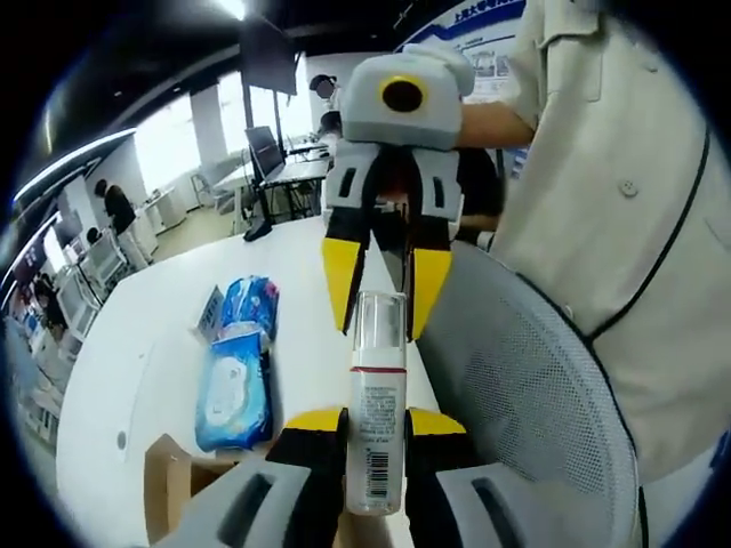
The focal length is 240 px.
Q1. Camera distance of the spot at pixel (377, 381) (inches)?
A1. 4.1 inches

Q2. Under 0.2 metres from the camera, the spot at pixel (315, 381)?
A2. No

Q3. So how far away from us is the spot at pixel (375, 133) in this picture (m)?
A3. 0.128 metres

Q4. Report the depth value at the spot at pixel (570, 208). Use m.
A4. 0.170 metres

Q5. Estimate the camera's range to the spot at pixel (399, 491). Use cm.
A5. 8.5 centimetres

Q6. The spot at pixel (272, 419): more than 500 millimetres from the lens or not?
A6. No

